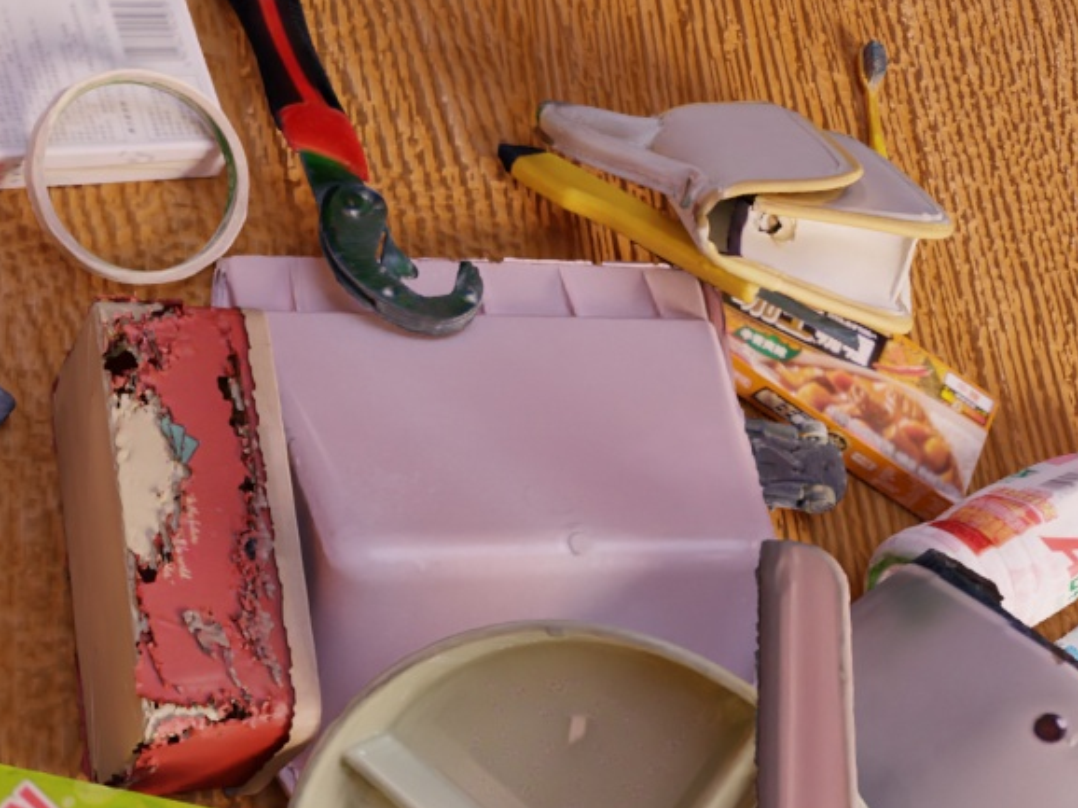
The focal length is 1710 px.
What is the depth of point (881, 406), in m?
0.823
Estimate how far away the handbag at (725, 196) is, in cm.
78.5
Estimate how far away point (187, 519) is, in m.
0.566
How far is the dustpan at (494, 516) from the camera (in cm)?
69.5
